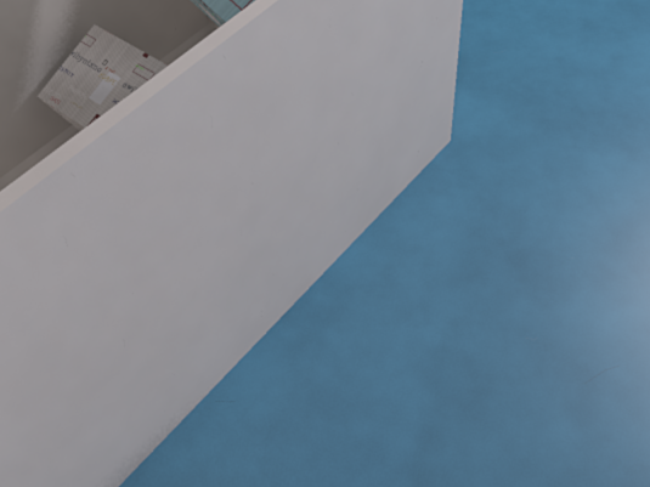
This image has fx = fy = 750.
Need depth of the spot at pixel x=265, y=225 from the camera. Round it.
16 inches
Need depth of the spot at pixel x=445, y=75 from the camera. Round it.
20 inches
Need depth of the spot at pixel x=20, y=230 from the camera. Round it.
11 inches
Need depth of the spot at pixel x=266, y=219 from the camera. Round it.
16 inches
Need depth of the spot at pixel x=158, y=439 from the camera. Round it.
17 inches
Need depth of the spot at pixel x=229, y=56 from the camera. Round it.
13 inches
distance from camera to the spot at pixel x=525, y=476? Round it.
16 inches
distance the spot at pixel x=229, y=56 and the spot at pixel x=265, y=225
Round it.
5 inches
